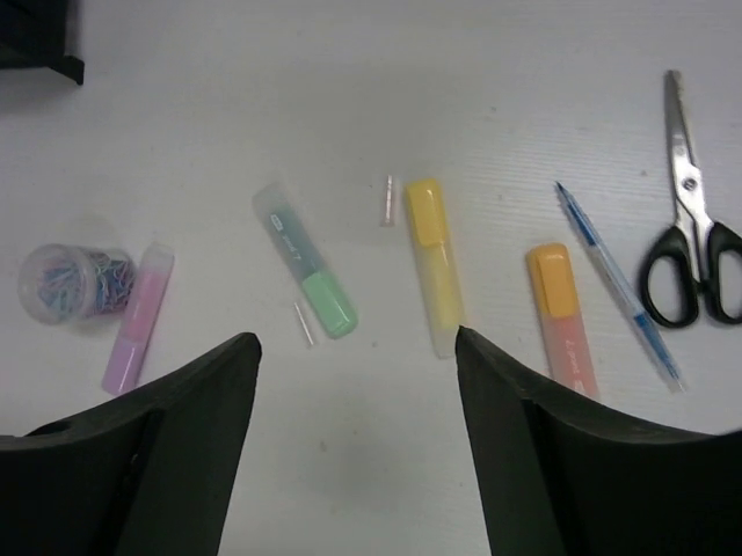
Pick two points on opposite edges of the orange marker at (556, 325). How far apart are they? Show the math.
Actual size ≈ 2.4 cm
Edges: (541, 329), (581, 320)
Size in the image = sqrt((581 - 541)^2 + (329 - 320)^2) = 41 px
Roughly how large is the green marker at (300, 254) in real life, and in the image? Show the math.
Actual size ≈ 12.1 cm
Edges: (263, 190), (347, 333)
Size in the image = sqrt((347 - 263)^2 + (333 - 190)^2) = 166 px
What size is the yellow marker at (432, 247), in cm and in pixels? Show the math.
Actual size ≈ 11.5 cm
Edges: (420, 182), (453, 355)
Size in the image = sqrt((453 - 420)^2 + (355 - 182)^2) = 176 px
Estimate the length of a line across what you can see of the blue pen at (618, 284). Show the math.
Actual size ≈ 14.6 cm
Edges: (557, 183), (681, 389)
Size in the image = sqrt((681 - 557)^2 + (389 - 183)^2) = 240 px
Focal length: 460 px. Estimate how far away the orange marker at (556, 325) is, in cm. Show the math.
Distance = focal length * actual size / size in the image = 460 * 2.4 / 41 = 26.9 cm
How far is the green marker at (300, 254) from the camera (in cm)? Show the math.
Distance = focal length * actual size / size in the image = 460 * 12.1 / 166 = 33.5 cm
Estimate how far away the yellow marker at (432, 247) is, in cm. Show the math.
Distance = focal length * actual size / size in the image = 460 * 11.5 / 176 = 30.1 cm
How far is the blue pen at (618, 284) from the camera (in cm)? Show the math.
Distance = focal length * actual size / size in the image = 460 * 14.6 / 240 = 28.0 cm
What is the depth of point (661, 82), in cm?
27.8
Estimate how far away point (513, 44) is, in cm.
29.9
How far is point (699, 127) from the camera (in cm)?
27.3
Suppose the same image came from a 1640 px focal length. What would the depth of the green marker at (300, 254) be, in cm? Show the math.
Distance = focal length * actual size / size in the image = 1640 * 12.1 / 166 = 119.5 cm
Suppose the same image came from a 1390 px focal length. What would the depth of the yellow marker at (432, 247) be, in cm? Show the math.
Distance = focal length * actual size / size in the image = 1390 * 11.5 / 176 = 90.8 cm
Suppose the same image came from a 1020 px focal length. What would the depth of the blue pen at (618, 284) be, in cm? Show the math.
Distance = focal length * actual size / size in the image = 1020 * 14.6 / 240 = 62.0 cm
